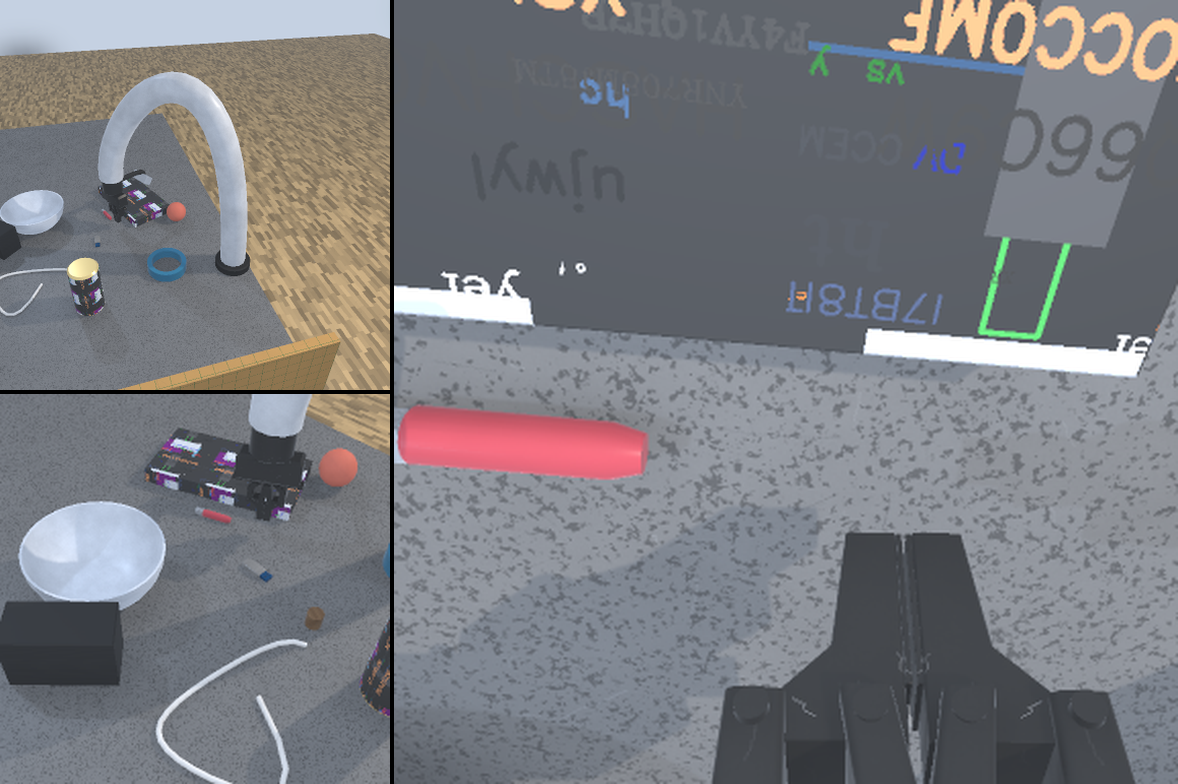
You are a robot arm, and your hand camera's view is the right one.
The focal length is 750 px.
- How far away from the viewer does the plug at 489,442 sit?
- Approximately 135 millimeters
- Is the gap between the camera and the spot at 445,746 smaller than 300 millimeters? Yes or no?
- Yes
- Are the camera and the spot at 980,586 separated by more than 80 millimeters? Yes or no?
- Yes
- Compared with the spot at 439,770, is the spot at 560,432 closer to the camera? Yes or no?
- Yes
- How far into the scene is the spot at 503,548, counting from the camera?
- Approximately 165 millimeters
- How far does the spot at 690,562 lie from the point of view of this shot?
- Approximately 166 millimeters
- what is distance of the spot at 707,346 to the camera
- Approximately 132 millimeters
